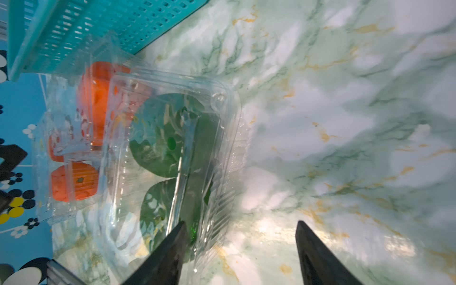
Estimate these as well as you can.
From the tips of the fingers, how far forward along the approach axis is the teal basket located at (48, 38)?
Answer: 14.0 centimeters
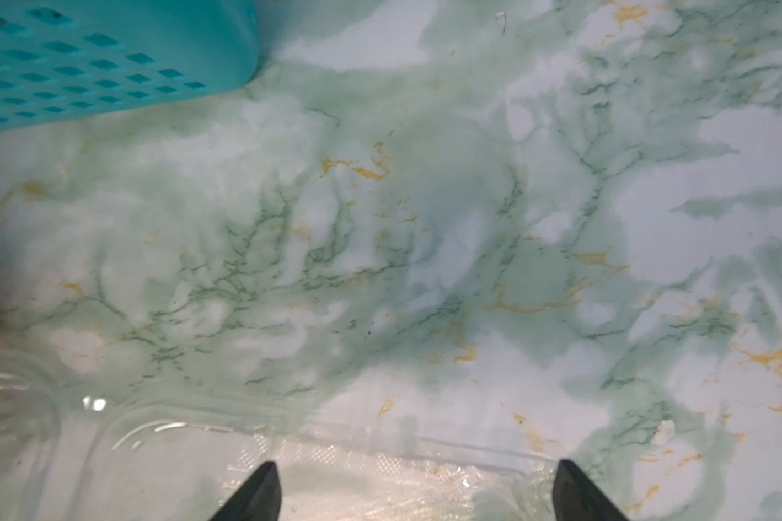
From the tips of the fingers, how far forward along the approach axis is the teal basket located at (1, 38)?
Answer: 4.9 centimeters
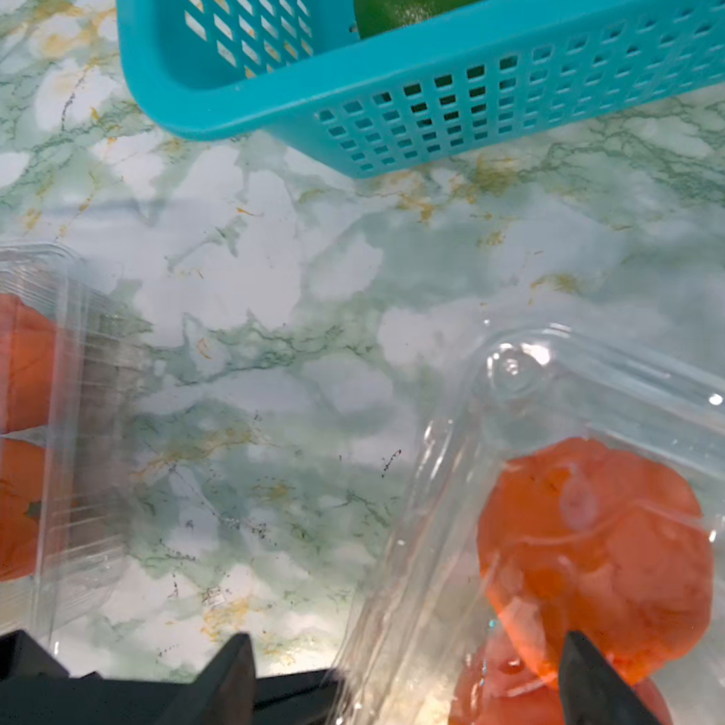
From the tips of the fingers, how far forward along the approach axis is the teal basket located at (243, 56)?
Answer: 15.8 centimeters
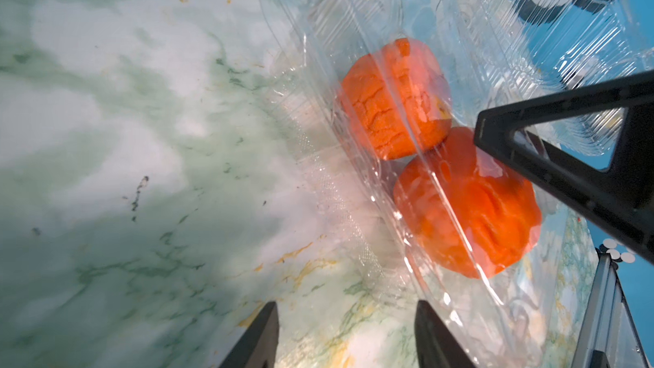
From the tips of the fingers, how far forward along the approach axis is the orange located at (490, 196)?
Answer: 4.5 centimeters
